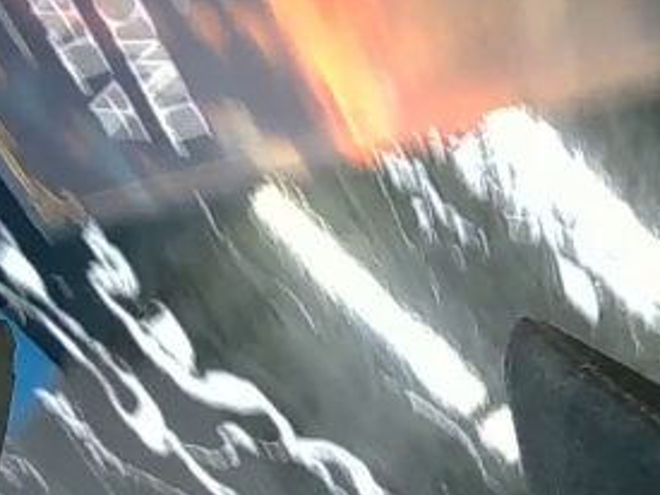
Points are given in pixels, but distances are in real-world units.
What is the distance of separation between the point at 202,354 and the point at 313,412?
41 mm

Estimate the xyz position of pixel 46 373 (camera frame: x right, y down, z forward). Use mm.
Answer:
(-108, 48, 354)

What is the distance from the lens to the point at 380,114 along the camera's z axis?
21.6 cm

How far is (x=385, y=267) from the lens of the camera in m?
0.266

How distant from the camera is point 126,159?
0.829 feet

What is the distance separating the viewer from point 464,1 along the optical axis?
0.638 ft

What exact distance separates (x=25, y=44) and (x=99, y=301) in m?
0.108

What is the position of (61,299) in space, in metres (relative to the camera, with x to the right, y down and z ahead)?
(-0.095, 0.018, 0.328)

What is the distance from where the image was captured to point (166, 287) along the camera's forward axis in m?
0.304

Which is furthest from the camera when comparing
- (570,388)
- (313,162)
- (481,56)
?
(313,162)

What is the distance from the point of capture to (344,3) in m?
0.204

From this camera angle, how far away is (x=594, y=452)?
0.114 meters

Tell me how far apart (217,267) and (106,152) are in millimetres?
56

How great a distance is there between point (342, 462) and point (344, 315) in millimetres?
63

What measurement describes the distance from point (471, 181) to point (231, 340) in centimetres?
10.5

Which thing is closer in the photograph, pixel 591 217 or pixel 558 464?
pixel 558 464

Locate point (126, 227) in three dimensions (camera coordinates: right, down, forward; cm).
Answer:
(-6.5, -0.6, 29.6)

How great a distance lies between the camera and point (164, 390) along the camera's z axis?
332mm

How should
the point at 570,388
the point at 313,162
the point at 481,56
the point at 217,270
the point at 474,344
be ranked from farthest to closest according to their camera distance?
the point at 217,270 → the point at 474,344 → the point at 313,162 → the point at 481,56 → the point at 570,388

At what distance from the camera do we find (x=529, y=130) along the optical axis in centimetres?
22.8

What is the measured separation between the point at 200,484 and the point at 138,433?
3.0cm

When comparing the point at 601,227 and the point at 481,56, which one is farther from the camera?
the point at 601,227
